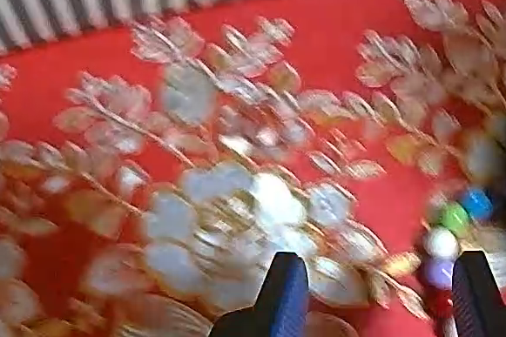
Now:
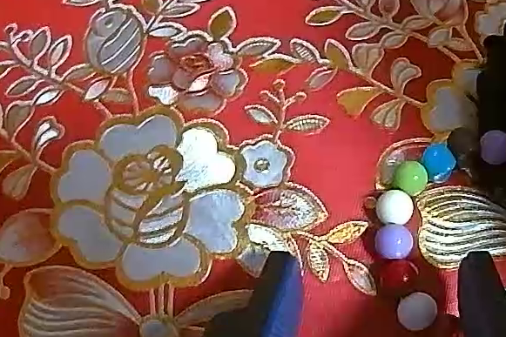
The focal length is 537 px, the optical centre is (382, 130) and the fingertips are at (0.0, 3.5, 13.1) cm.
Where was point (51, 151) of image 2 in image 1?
[137, 195]
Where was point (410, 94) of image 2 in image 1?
[450, 144]
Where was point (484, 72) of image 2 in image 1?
out of view
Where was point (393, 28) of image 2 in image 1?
[433, 83]
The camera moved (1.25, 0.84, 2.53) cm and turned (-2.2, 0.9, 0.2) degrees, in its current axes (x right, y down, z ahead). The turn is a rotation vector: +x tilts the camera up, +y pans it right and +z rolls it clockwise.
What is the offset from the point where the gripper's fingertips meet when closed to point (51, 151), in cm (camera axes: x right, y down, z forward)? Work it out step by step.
In image 1: (137, 195)
Lens distortion: too large to triangulate
Estimated depth ≈ 12.7 cm
Right of the camera ≈ -9.1 cm
Down from the camera ≈ 0.6 cm
Offset = (right, down, depth) − fingertips = (-9.1, 0.6, 12.7) − (0.0, 3.5, 13.1) = (-9.1, -2.9, -0.4) cm
Would closing now pinch that exact spot? no
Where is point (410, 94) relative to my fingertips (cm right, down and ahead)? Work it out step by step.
In image 1: (450, 144)
Lens distortion: small
Without the rotation = (450, 144) rotated by (2.2, -0.9, -0.2) degrees = (441, 123)
Disparity in x = 441 − 410 = 31 px
Pixels from centre = 441 − 382 = 59 px
Depth = (focal length × move right − pixels from centre × move ahead) / disparity = (537 × 1.25 − 59 × 2.53) / 31 = (671.25 − 149.27) / 31 = 521.98 / 31 = 16.8 cm
Right of the camera = (x − centre x) × depth / focal length = (410 − 382) × 16.8 / 537 = 0.9 cm
Down from the camera = (y − centre y) × depth / focal length = (94 − 130) × 16.8 / 537 = -1.1 cm
Offset = (right, down, depth) − fingertips = (0.9, -1.1, 16.8) − (0.0, 3.5, 13.1) = (0.9, -4.6, 3.7) cm
Would closing now pinch that exact spot? no
